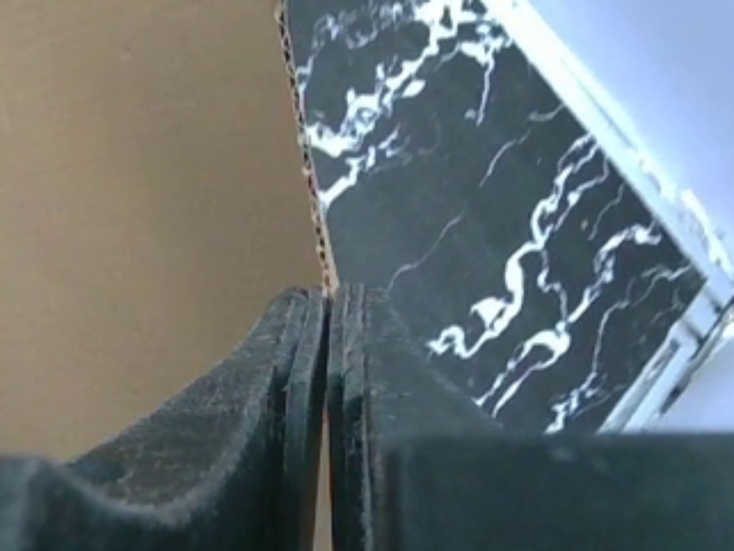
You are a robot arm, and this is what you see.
The distance from the camera to point column 124, row 190 is 7.4 in.
The camera sees point column 218, row 37 at a depth of 6.7 in.
As far as I can tell, point column 147, row 44 is 7.0 in from the camera.
Taking point column 46, row 147 as the reference, point column 472, row 163 is farther away by 13.7 in.
